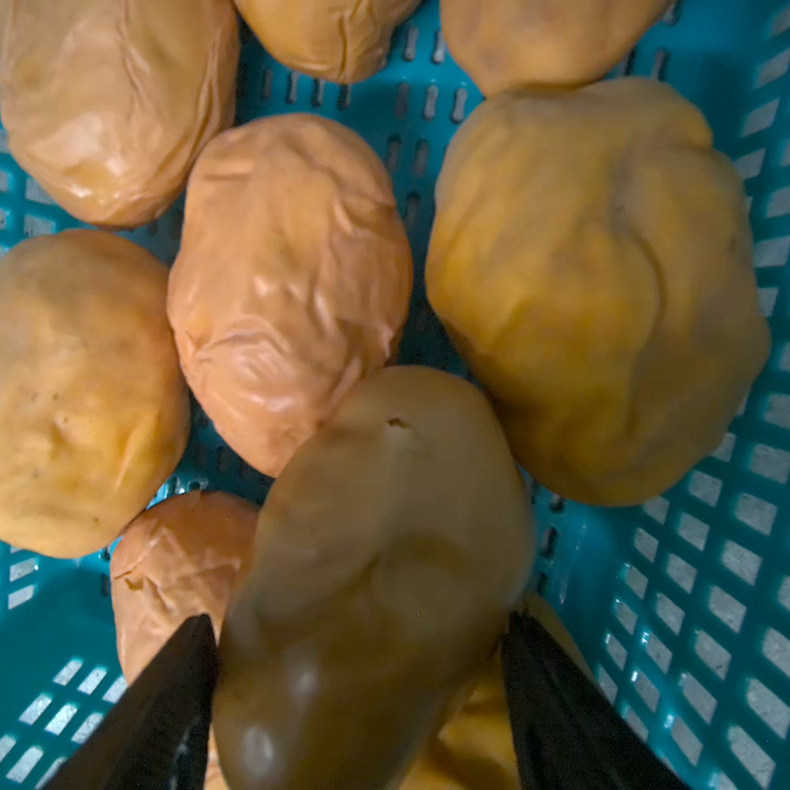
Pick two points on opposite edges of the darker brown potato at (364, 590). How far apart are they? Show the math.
Physical span ≈ 5.1 cm
Opposite edges: (251, 551), (500, 637)
Span in pixels = √((500 - 251)² + (637 - 551)²) = 263 px
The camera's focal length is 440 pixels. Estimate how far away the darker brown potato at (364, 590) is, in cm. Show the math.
Depth = focal length × physical span / span in pixels = 440 × 5.1 / 263 = 8.5 cm
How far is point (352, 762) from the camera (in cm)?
7.2
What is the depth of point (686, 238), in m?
0.088
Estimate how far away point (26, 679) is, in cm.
15.5
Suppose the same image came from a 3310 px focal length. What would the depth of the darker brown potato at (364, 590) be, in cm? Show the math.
Depth = focal length × physical span / span in pixels = 3310 × 5.1 / 263 = 64.2 cm
